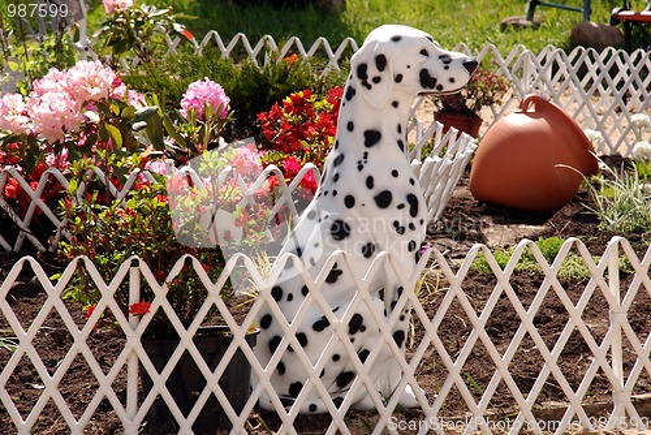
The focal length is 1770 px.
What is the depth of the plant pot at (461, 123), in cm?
1336.4
